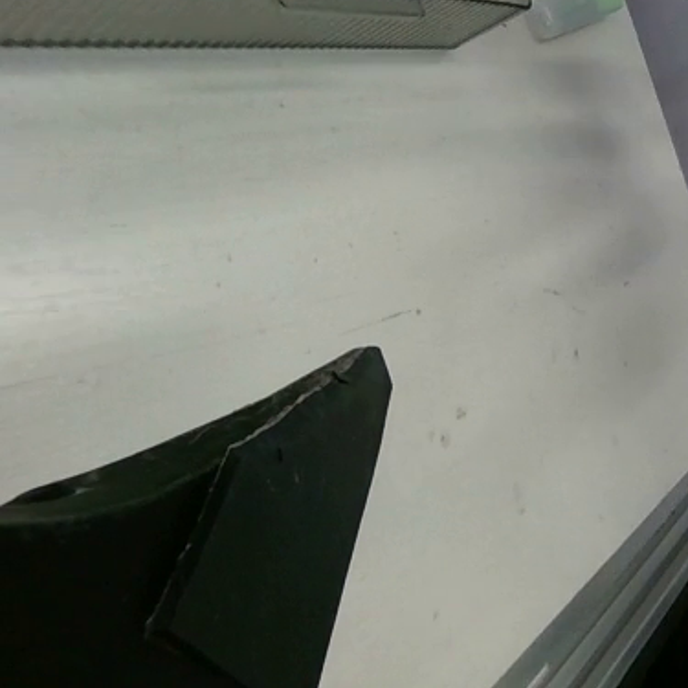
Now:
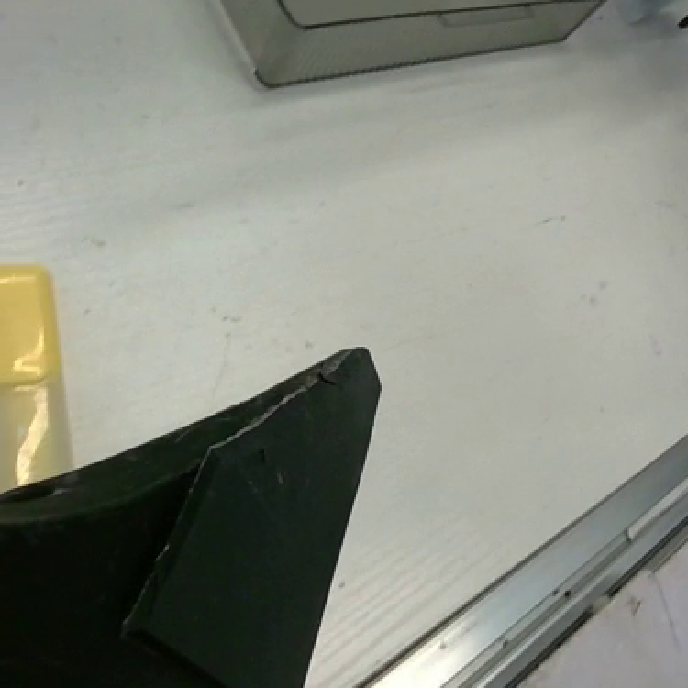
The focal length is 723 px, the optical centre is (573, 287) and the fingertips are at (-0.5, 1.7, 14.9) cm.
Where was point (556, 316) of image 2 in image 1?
[389, 468]
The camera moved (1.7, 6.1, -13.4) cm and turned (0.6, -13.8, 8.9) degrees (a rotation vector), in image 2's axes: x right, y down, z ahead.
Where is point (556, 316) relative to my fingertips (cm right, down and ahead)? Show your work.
Same point in image 1: (389, 468)
Lens distortion: small
With the camera's turn undone = (389, 468) rotated by (-0.6, 13.8, -8.9) degrees = (596, 484)
Disparity in y = 484 - 316 = 168 px
Pixels from centre = 484 - 287 = 197 px
Depth = (focal length * move down - pixels from centre * move ahead) / disparity = (723 * 6.1 - 197 * (-13.4)) / 168 = (4410.3 - (-2639.8)) / 168 = 7050.1 / 168 = 42.0 cm
Right of the camera = (x - centre x) * depth / focal length = (556 - 573) * 42.0 / 723 = -1.0 cm
Down from the camera = (y - centre y) * depth / focal length = (316 - 287) * 42.0 / 723 = 1.7 cm
From the fingertips = (right, down, depth) - fingertips = (-1.0, 1.7, 42.0) - (-0.5, 1.7, 14.9) = (-0.5, 0.0, 27.1) cm
Is that point where the fingertips would close? no
